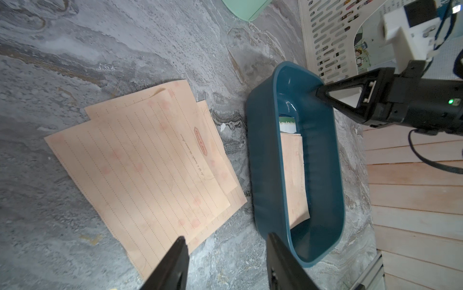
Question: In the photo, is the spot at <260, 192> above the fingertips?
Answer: Yes

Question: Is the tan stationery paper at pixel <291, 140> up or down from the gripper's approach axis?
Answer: Down

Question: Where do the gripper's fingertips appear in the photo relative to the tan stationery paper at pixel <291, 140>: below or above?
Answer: Below

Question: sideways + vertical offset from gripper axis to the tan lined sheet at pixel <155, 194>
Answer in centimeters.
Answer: Left by 7.2 centimetres and down by 2.3 centimetres

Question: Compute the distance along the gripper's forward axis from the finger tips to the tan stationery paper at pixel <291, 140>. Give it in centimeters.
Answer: 19.6 centimetres

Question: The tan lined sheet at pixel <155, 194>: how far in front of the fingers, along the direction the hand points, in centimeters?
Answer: 6.2 centimetres

